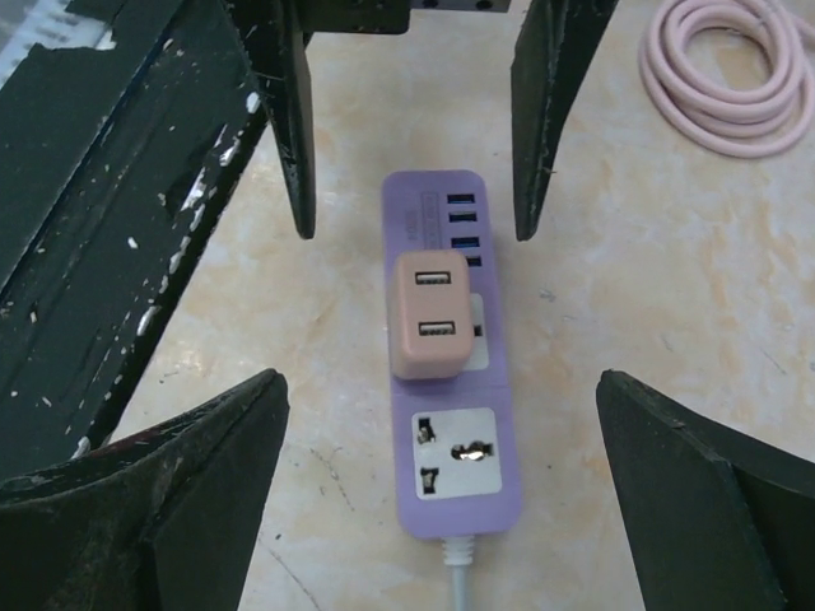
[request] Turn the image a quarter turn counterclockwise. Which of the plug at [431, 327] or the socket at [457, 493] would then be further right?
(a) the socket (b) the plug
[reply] a
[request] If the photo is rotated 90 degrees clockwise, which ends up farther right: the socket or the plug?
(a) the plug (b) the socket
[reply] a
